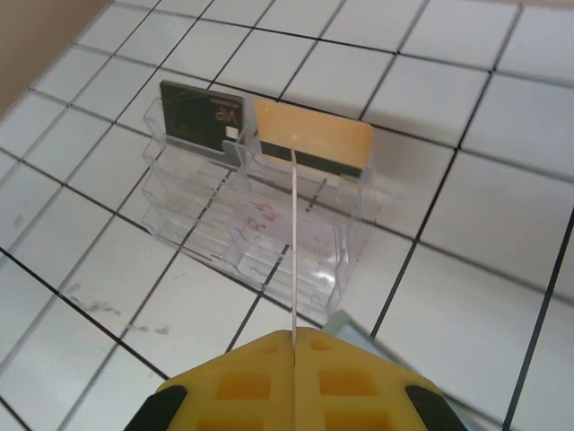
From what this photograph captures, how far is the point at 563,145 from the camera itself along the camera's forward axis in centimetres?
30.1

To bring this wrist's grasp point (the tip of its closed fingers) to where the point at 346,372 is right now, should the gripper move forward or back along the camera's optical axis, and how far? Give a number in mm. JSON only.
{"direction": "back", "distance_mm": 23}

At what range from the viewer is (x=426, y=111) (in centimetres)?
34.9

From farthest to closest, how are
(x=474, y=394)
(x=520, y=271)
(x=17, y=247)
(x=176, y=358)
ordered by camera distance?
(x=17, y=247)
(x=176, y=358)
(x=520, y=271)
(x=474, y=394)

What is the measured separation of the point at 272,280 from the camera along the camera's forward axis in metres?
0.31

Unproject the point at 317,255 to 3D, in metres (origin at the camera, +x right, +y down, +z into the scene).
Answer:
(0.027, 0.031, 0.306)

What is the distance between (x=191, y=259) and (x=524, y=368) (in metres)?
0.28

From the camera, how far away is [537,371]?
0.24 m

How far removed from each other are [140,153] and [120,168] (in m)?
0.03

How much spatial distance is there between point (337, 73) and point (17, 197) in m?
0.42

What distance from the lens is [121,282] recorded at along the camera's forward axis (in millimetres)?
351

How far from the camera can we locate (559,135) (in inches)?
12.04

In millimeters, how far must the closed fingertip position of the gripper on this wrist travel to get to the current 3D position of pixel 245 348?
19

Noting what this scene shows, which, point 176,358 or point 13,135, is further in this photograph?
point 13,135

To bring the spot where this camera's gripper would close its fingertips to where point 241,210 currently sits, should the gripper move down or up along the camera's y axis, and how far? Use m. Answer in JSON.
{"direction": "up", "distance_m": 0.042}

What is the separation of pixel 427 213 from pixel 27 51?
64.1cm

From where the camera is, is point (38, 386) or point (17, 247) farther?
point (17, 247)

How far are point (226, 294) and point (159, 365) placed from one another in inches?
3.27

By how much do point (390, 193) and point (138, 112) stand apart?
0.34 meters

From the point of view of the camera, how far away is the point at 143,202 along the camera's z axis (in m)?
0.39

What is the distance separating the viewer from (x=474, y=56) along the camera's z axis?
363mm

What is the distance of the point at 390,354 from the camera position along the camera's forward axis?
266mm

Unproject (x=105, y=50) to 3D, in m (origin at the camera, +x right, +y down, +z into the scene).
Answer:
(-0.276, -0.257, 0.534)

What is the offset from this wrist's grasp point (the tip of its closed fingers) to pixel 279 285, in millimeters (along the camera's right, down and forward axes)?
(-8, 24, 217)

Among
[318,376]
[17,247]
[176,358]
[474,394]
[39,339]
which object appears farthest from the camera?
[17,247]

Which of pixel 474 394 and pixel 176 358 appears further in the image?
pixel 176 358

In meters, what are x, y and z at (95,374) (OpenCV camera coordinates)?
(-0.172, 0.140, 0.316)
